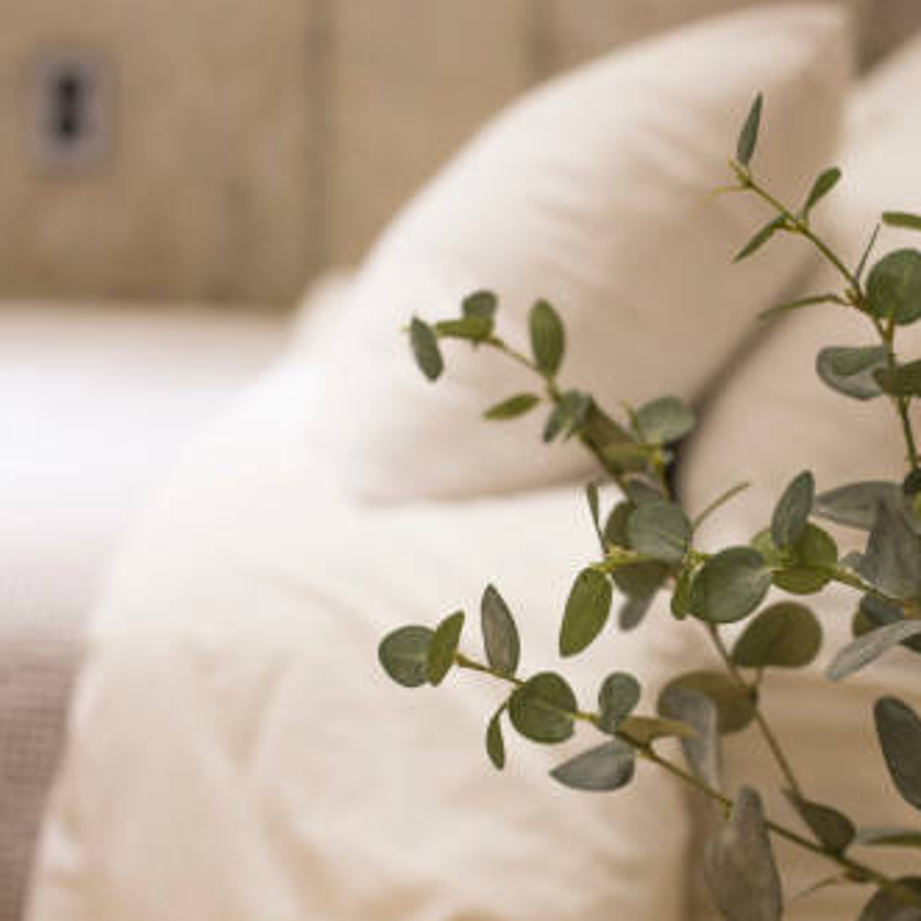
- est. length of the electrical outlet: 12 cm
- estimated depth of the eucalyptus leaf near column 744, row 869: 80 cm
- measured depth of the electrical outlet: 260 cm
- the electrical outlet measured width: 8 cm
